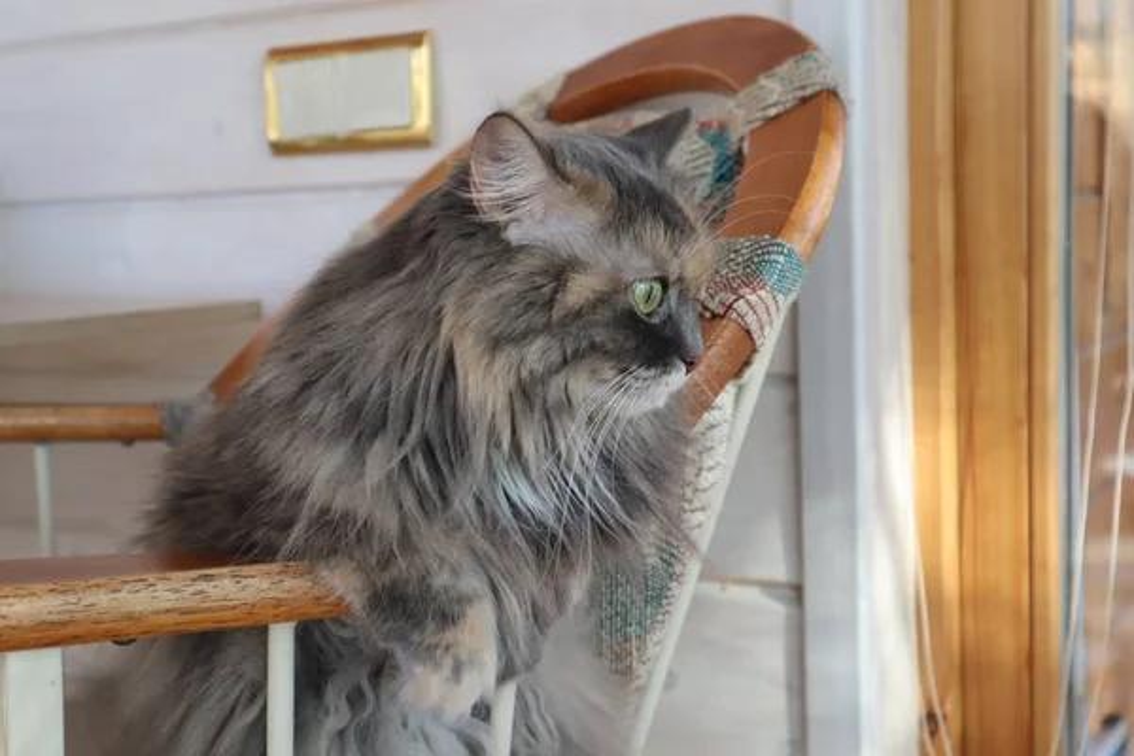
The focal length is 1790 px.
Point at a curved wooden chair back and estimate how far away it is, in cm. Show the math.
Location: (766, 154)
Endpoints: (210, 386), (834, 97)
Size in the image = √((834 - 210)² + (386 - 97)²) = 688 px
Actual size ≈ 52.5 cm
Depth = focal length × actual size / size in the image = 1790 × 52.5 / 688 = 136.6 cm
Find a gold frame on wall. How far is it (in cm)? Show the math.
Location: (369, 135)
Endpoints: (265, 110), (431, 85)
Size in the image = √((431 - 265)² + (110 - 85)²) = 168 px
Actual size ≈ 15.3 cm
Depth = focal length × actual size / size in the image = 1790 × 15.3 / 168 = 163.0 cm
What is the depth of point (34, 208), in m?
1.889
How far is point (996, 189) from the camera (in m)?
1.508
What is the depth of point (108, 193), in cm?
183.5
